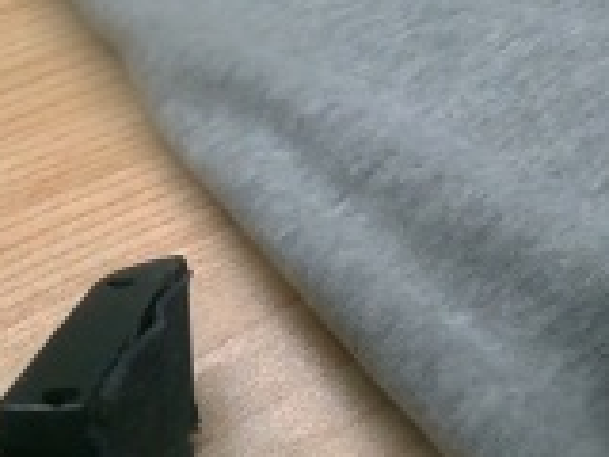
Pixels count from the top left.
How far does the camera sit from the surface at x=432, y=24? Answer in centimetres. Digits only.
13.2
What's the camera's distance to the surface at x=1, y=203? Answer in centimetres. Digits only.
12.7
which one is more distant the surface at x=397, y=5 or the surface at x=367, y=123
surface at x=397, y=5
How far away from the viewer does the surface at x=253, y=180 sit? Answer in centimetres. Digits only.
10.6
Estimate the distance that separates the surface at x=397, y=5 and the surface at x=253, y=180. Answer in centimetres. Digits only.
4.7
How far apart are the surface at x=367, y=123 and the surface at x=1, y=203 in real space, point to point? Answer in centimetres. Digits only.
5.7
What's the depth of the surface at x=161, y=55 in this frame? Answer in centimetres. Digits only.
12.4
